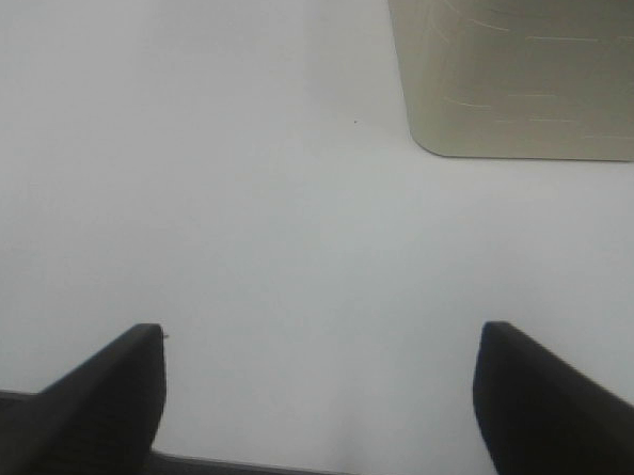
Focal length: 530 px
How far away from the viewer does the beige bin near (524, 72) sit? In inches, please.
14in
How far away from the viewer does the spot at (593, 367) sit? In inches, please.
14in
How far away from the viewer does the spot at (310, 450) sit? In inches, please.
12in
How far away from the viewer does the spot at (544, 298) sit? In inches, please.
15in
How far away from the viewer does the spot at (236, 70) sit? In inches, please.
19in
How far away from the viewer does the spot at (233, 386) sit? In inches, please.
13in
